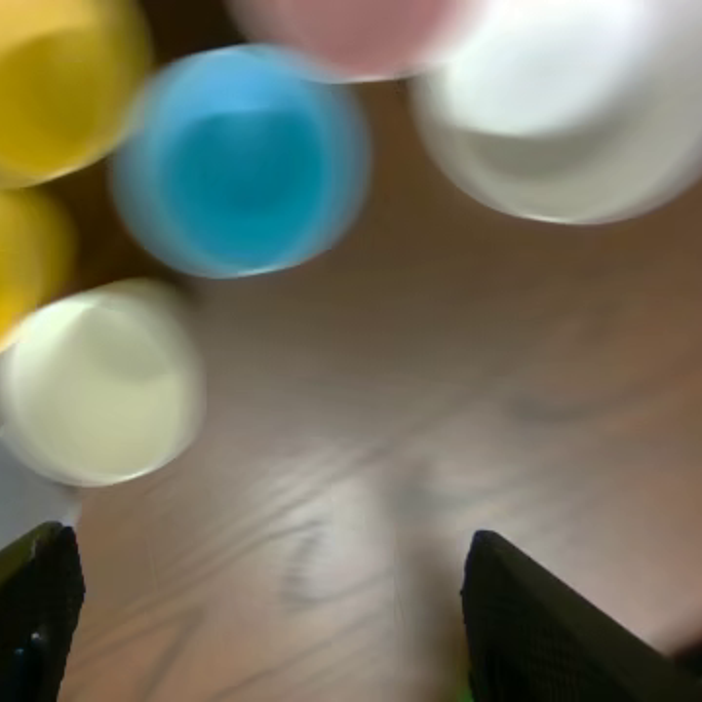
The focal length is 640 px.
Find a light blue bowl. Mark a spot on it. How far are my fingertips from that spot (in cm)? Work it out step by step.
Where the fingertips would meet: at (262, 580), depth ≈ 9.5 cm
Light blue bowl: at (240, 166), depth ≈ 24.7 cm
Forward = object depth - fingertip depth = 24.7 - 9.5 = 15.2 cm
Right of the fingertips ≈ -0.9 cm
Down from the fingertips ≈ -10.6 cm
Total distance = sqrt(forward^2 + right^2 + down^2) = sqrt(15.2^2 + (-0.9)^2 + (-10.6)^2) = 18.6 cm
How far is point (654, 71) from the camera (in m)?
0.279
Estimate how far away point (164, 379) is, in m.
0.250
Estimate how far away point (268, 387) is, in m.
0.331
